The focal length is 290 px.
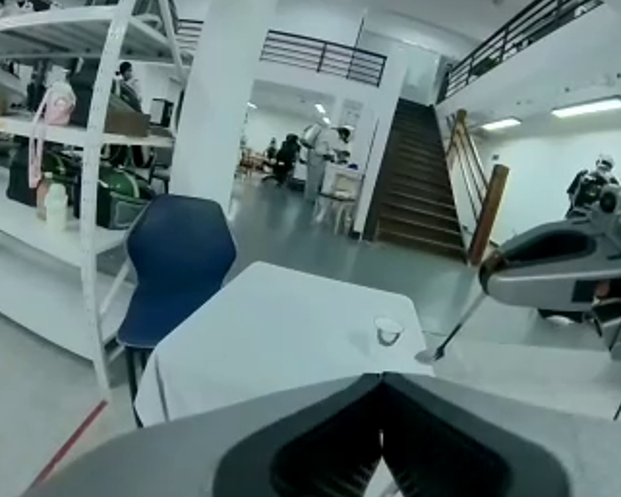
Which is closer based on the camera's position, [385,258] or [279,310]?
[279,310]

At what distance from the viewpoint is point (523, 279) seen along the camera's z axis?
0.166 metres

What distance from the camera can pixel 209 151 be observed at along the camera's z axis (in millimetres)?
1328

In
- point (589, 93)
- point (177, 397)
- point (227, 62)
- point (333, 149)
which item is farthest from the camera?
point (333, 149)

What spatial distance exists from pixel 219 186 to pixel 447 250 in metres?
2.802

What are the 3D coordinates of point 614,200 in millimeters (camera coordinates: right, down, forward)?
(226, -35, 143)

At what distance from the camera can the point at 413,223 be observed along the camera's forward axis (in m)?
3.461

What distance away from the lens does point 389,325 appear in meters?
0.695

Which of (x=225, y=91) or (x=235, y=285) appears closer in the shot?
(x=235, y=285)

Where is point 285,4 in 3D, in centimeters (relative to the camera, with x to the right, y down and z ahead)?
(-85.9, -538.7, 547.5)

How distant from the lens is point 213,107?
1.261m

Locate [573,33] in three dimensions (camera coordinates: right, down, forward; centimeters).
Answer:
(228.7, -202.8, 156.4)

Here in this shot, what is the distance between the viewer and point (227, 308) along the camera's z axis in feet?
2.715

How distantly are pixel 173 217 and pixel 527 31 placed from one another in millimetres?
4494

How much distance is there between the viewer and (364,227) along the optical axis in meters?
3.248

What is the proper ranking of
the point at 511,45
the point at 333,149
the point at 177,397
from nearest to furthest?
the point at 177,397, the point at 511,45, the point at 333,149

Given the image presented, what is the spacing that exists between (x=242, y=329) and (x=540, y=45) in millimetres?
3770

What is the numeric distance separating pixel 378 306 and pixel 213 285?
0.721 m

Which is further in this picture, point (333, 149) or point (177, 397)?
point (333, 149)

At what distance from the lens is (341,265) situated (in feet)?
8.394

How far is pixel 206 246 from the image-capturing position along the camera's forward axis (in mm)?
1265

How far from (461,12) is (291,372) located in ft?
23.280

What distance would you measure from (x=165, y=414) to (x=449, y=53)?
7271 mm
